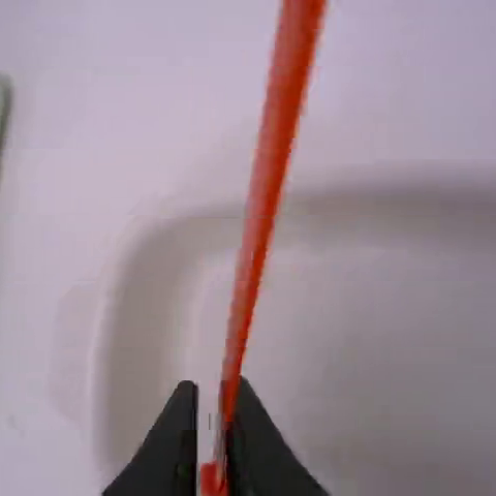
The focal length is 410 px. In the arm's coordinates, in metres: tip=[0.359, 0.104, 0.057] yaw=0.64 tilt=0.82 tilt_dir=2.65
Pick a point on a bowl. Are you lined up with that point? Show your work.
Bowl: at (137, 342)
Spot straight below the gripper: (300, 384)
Gap right in the image: about -0.070 m
Gap up in the image: about 0.018 m
Image right, in the arm's axes = (cos(yaw), sin(yaw)) = (cos(0.64), sin(0.64)) = (0.802, 0.597)
Image up, in the arm's axes = (-sin(yaw), cos(yaw)) = (-0.597, 0.802)
Move = gap right * image right + gap up * image up = -0.070 * (0.802, 0.597) + 0.018 * (-0.597, 0.802) = (-0.067, -0.027) m
New position = tip + move = (0.359, 0.104) + (-0.067, -0.027) = (0.292, 0.077) m
Distance to move = sqrt((-0.067)^2 + (-0.027)^2) = 0.072 m
Lined up (within 0.02 m)? 0.072 >= 0.02, so no
